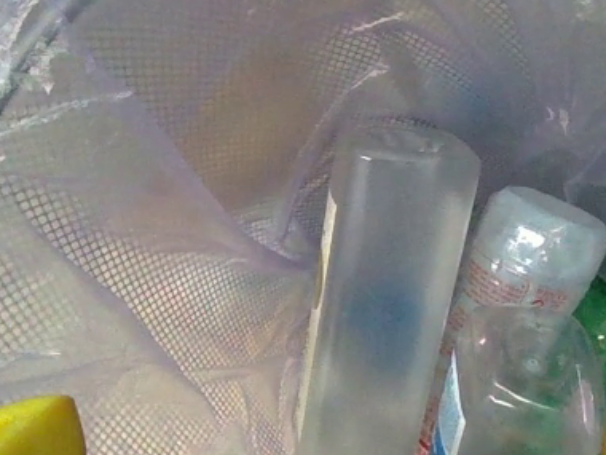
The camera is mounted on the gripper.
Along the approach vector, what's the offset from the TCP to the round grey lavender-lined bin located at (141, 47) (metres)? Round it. ~0.13 m
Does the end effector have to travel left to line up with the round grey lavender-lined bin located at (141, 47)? Yes
